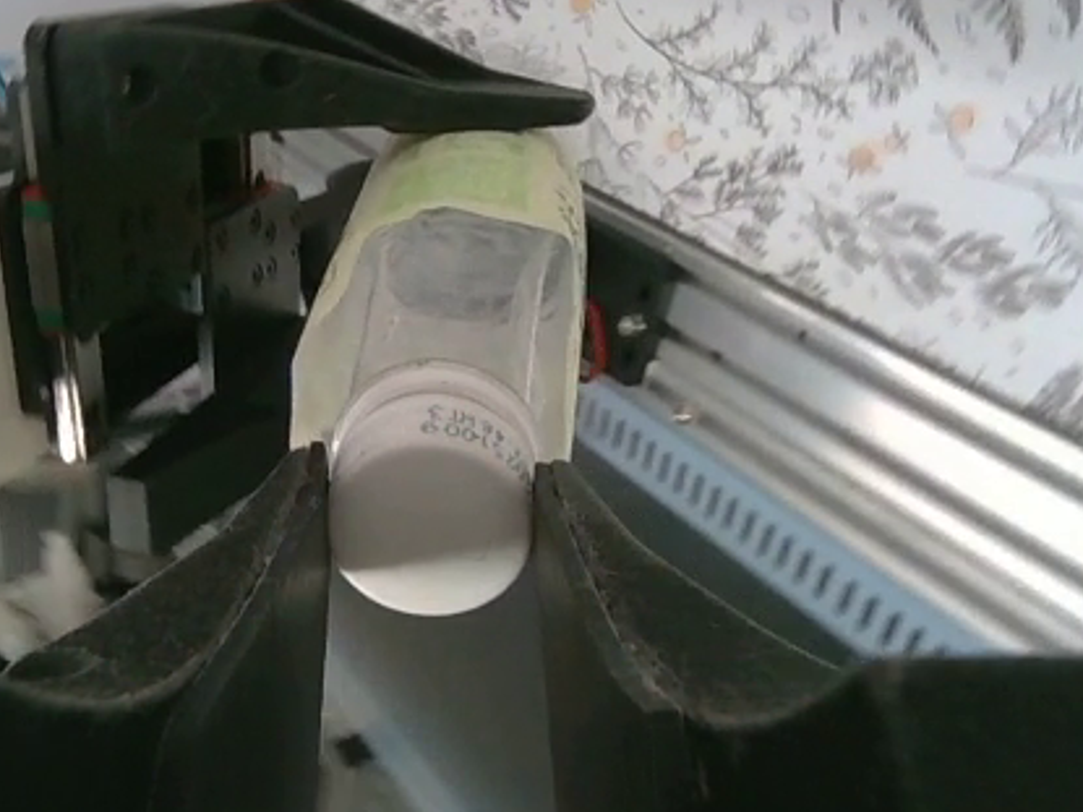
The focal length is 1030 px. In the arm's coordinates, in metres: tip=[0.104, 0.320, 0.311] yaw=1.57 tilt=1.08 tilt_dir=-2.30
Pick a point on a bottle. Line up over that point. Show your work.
Bottle: at (434, 366)
Spot straight below the gripper: (436, 475)
Error right in the picture ≈ -0.007 m
Error up in the picture ≈ 0.014 m
Picture right, in the arm's axes = (cos(yaw), sin(yaw)) = (cos(1.57), sin(1.57)) = (0.001, 1.000)
Picture up, in the arm's axes = (-sin(yaw), cos(yaw)) = (-1.000, 0.001)
Move = error right × picture right + error up × picture up = -0.007 × (0.001, 1.000) + 0.014 × (-1.000, 0.001) = (-0.014, -0.007) m
Target = tip + move = (0.104, 0.320) + (-0.014, -0.007) = (0.090, 0.313) m
Length of the move = √((-0.014)² + (-0.007)²) = 0.016 m
Lined up to begin with (within 0.02 m)? 0.016 < 0.02, so yes
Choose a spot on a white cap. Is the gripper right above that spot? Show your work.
White cap: at (434, 445)
Spot straight below the gripper: (436, 475)
Error right in the picture ≈ 0.007 m
Error up in the picture ≈ 0.008 m
Picture right, in the arm's axes = (cos(yaw), sin(yaw)) = (cos(1.57), sin(1.57)) = (0.001, 1.000)
Picture up, in the arm's axes = (-sin(yaw), cos(yaw)) = (-1.000, 0.001)
Move = error right × picture right + error up × picture up = 0.007 × (0.001, 1.000) + 0.008 × (-1.000, 0.001) = (-0.008, 0.007) m
Target = tip + move = (0.104, 0.320) + (-0.008, 0.007) = (0.096, 0.327) m
Length of the move = √((-0.008)² + 0.007²) = 0.011 m
Lined up (within 0.02 m)? 0.011 < 0.02, so yes
